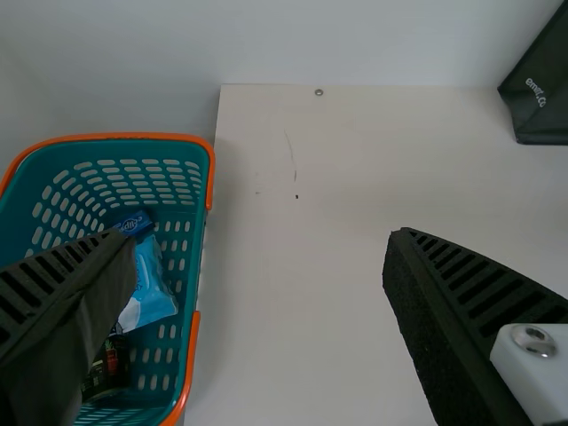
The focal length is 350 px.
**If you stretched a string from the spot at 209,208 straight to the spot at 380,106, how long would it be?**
343 mm

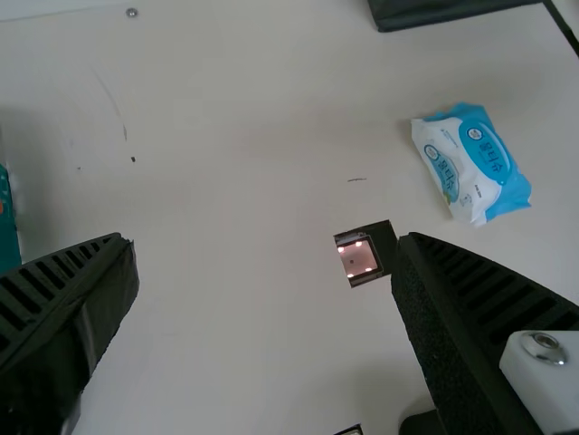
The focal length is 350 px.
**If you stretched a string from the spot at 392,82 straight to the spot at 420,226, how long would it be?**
197 mm

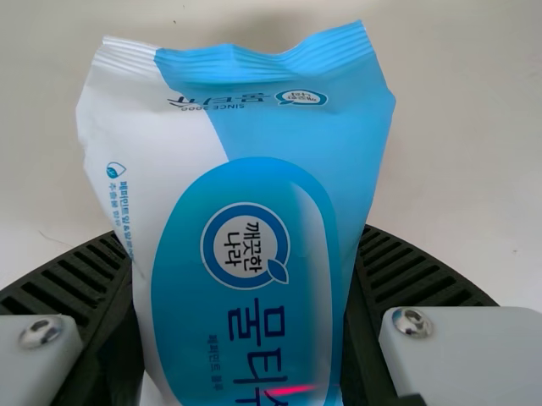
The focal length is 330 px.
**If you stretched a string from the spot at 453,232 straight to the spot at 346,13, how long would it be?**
109 mm

